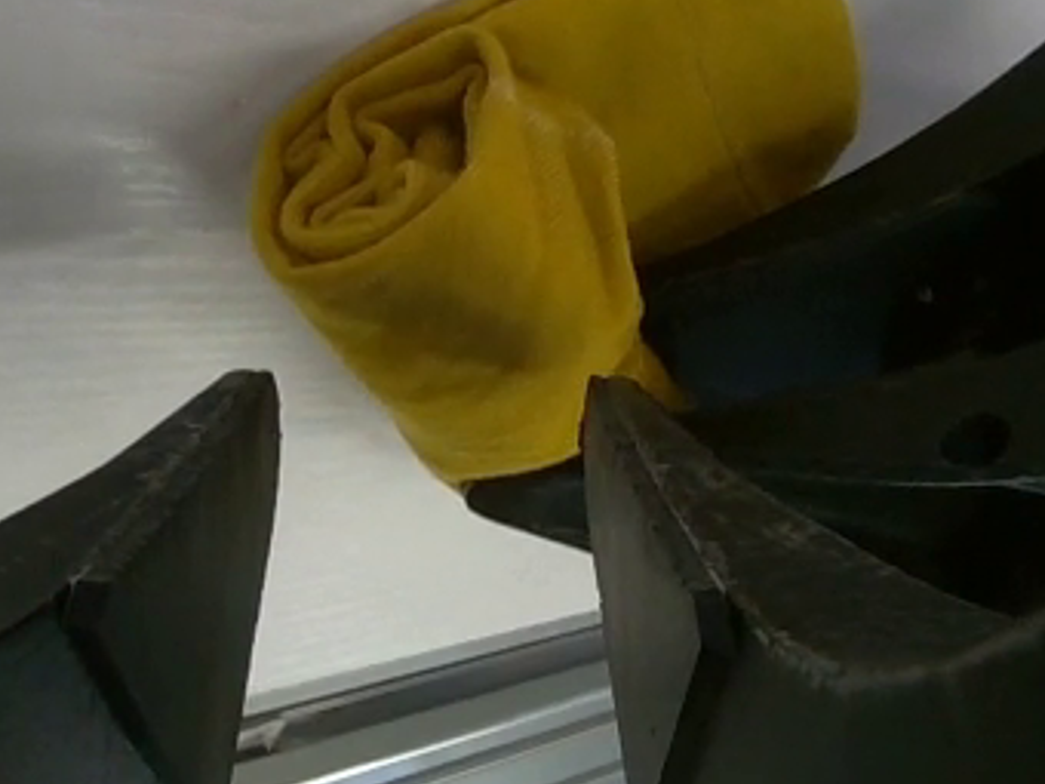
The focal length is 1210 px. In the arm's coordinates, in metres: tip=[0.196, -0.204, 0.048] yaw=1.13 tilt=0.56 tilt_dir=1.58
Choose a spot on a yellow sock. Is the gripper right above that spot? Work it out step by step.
Yellow sock: pixel (640, 90)
Spot straight below the gripper: (373, 323)
Gap right in the image ≈ 0.054 m
Gap up in the image ≈ 0.012 m
Image right, in the arm's axes = (cos(yaw), sin(yaw)) = (cos(1.13), sin(1.13)) = (0.427, 0.904)
Image up, in the arm's axes = (-sin(yaw), cos(yaw)) = (-0.904, 0.427)
Move = gap right · image right + gap up · image up = 0.054 · (0.427, 0.904) + 0.012 · (-0.904, 0.427) = (0.012, 0.054) m
New position = tip + move = (0.196, -0.204) + (0.012, 0.054) = (0.208, -0.150) m
Distance to move = √(0.012² + 0.054²) = 0.055 m
Lined up (within 0.02 m)? 0.055 ≥ 0.02, so no
